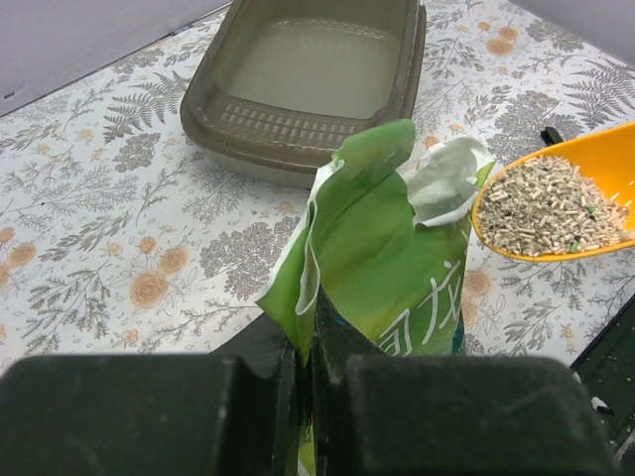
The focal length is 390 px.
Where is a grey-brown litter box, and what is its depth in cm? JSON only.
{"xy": [296, 74], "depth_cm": 56.4}
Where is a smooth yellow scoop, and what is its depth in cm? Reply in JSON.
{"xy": [602, 154], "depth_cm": 19.6}
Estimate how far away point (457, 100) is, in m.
0.54
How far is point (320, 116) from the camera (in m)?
0.43
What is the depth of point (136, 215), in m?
0.46
